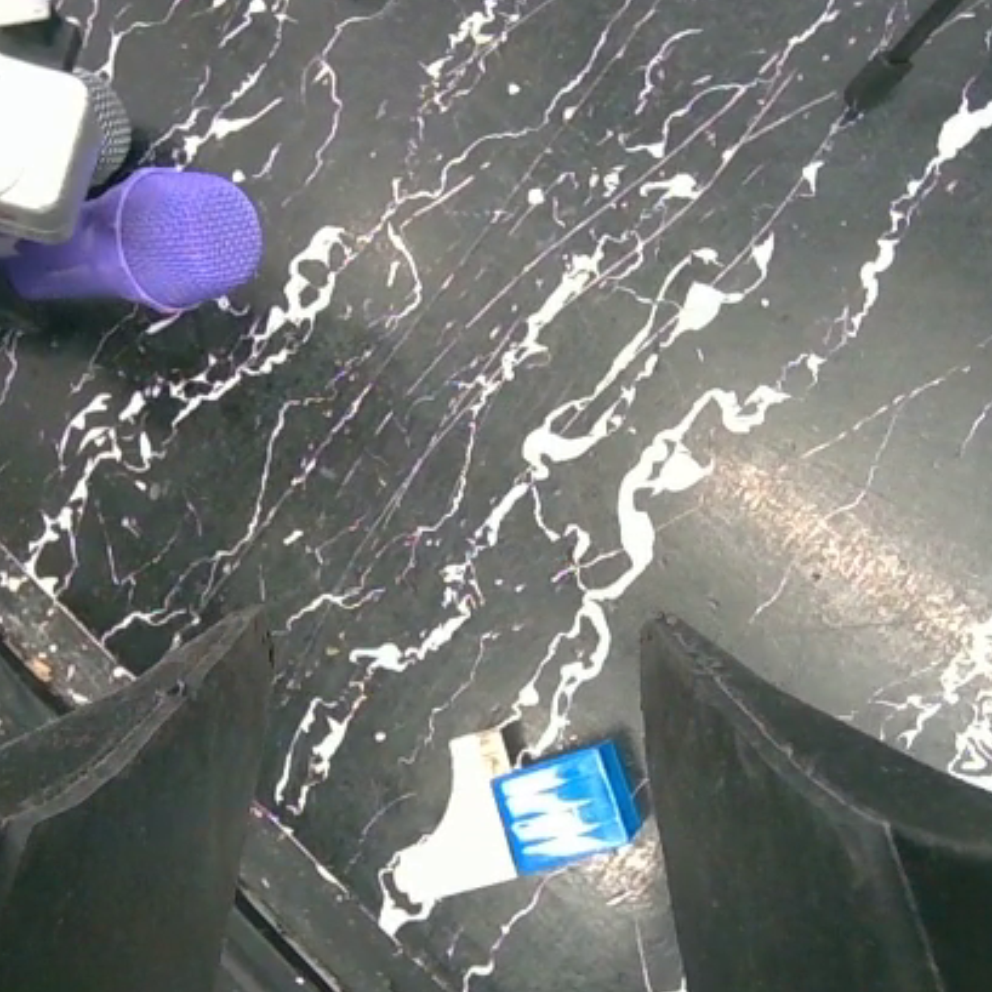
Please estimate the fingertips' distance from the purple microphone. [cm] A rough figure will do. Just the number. 23
